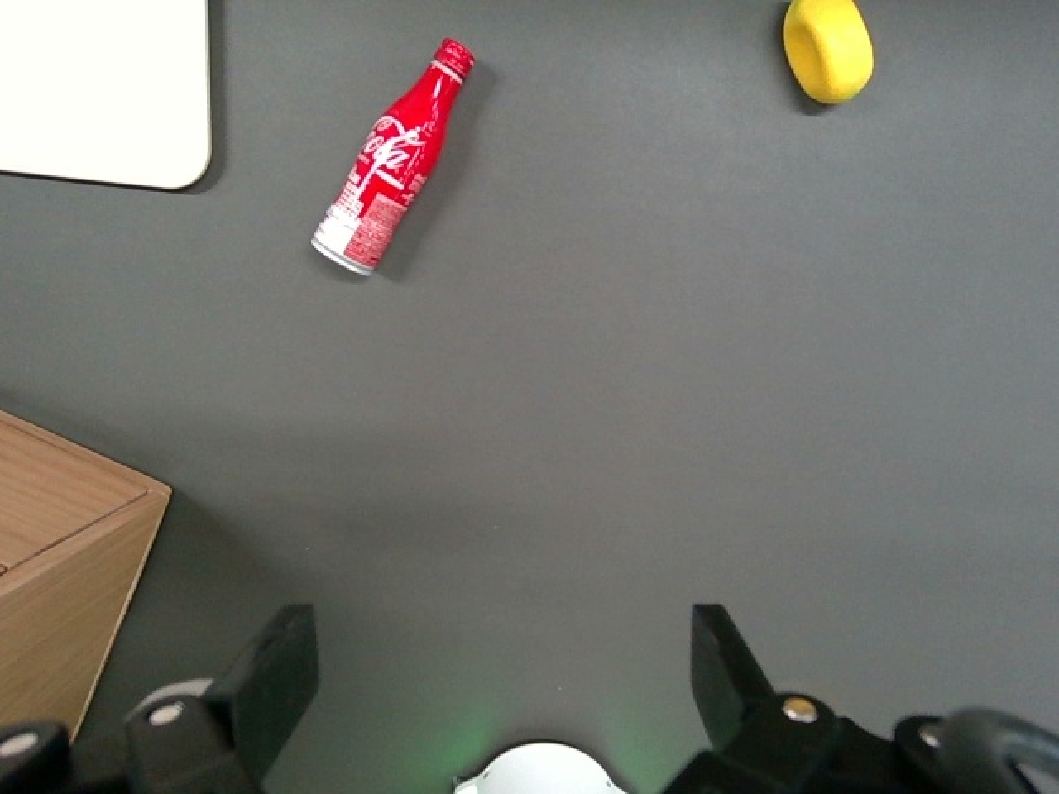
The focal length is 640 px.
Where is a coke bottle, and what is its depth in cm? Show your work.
Position in the image: (402, 148)
Edges: (339, 263), (459, 44)
Size in pixels = √((459 - 339)² + (263 - 44)²) = 250 px
Actual size ≈ 18.5 cm
Distance = focal length × actual size / size in pixels = 640 × 18.5 / 250 = 47.4 cm
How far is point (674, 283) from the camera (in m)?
0.54
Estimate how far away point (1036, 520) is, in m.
0.58
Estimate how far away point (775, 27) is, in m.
0.49
